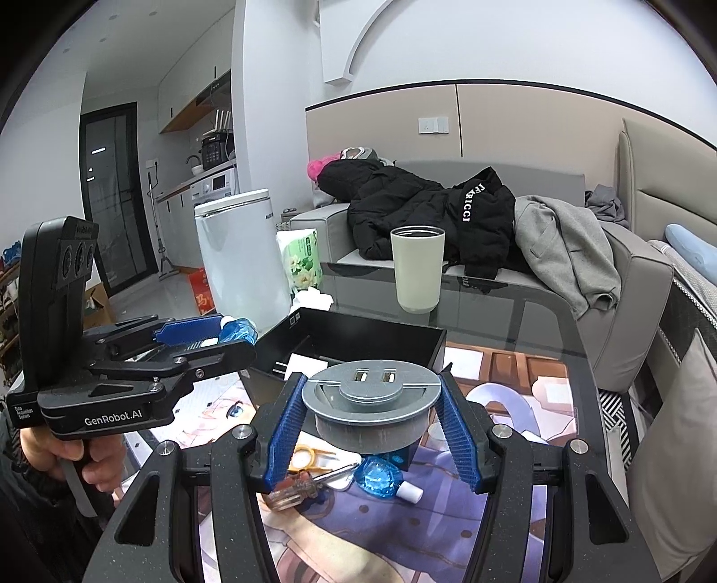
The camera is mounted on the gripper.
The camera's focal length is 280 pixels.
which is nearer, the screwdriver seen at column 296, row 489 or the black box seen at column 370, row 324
The closer one is the screwdriver.

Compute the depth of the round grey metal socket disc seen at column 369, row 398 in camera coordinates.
I'd estimate 10.2 cm.

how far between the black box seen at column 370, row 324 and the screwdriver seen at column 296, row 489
They're about 18.1 cm apart.

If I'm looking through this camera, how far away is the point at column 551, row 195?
About 101.1 cm from the camera.

